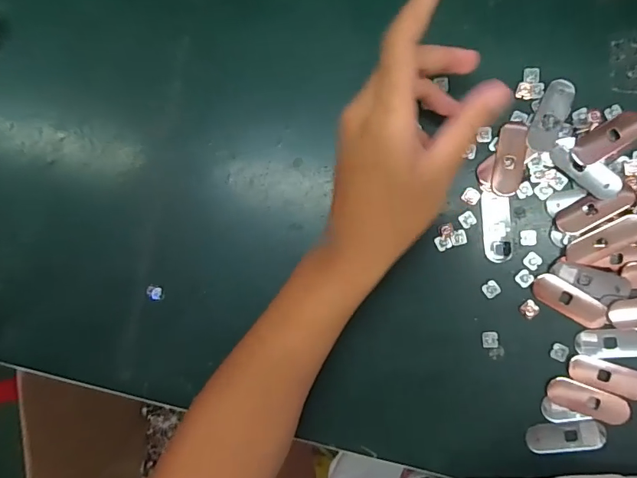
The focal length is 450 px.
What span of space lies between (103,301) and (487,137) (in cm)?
30.2

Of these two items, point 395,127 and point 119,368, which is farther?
point 119,368

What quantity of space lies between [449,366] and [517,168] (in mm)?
142

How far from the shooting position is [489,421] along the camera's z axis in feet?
0.96

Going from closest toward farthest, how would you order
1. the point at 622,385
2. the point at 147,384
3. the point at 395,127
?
the point at 395,127
the point at 622,385
the point at 147,384

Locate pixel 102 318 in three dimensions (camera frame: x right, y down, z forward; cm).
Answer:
(-16.0, 5.9, 35.1)

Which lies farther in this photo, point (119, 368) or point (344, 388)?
point (119, 368)

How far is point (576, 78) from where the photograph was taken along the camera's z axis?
27.6 centimetres

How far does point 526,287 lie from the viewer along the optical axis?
286 millimetres

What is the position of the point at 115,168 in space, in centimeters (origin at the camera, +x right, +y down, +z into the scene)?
(-15.0, -5.3, 34.7)

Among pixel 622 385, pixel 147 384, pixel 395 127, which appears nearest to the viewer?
pixel 395 127

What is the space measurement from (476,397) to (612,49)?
0.25 meters

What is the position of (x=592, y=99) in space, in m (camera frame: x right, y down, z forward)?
(0.180, -0.091, 0.274)

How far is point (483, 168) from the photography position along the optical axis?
0.29m

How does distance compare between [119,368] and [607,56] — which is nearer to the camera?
[607,56]

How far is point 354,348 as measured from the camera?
316 mm

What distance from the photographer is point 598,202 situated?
0.27 m

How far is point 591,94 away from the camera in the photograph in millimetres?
275

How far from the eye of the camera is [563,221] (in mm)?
280

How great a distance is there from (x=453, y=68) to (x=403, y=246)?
108 millimetres

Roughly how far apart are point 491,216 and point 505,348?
8.9cm

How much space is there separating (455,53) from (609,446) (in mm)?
267

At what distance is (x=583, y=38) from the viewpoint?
0.909ft
